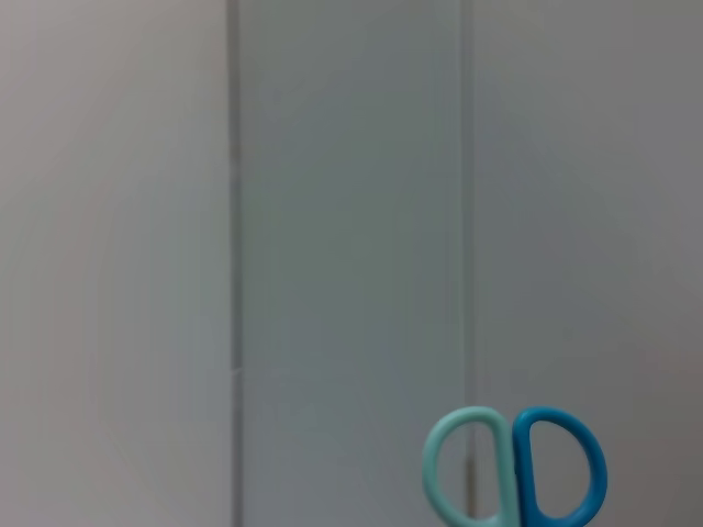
Input: Distance between the point at (601, 206) and the point at (253, 134) please
(Unit: centimetres)
Output: approximately 46.0 centimeters
Input: How far is it from the point at (92, 154) over to the point at (618, 119)? (Unit: centimetres)
Output: approximately 52.7 centimeters
Input: depth check: the point at (601, 206) vs the point at (126, 363), which is farther
Output: the point at (126, 363)
Input: does the point at (92, 154) sit further than 50 centimeters away from the lens
Answer yes or no.
Output: yes
Input: the camera and the point at (385, 163) less than 100 centimeters apart? Answer yes or no.
Output: yes
Input: For this image, determine the depth of the point at (253, 134). (Unit: centimetres)
Output: approximately 73.1 centimeters
Input: Which object, the point at (325, 107) or the point at (618, 119), has more distance to the camera?
Output: the point at (325, 107)
Input: I'm wondering how far the point at (325, 107) is from the point at (385, 163). (Unit: centimetres)
Output: approximately 11.1 centimeters
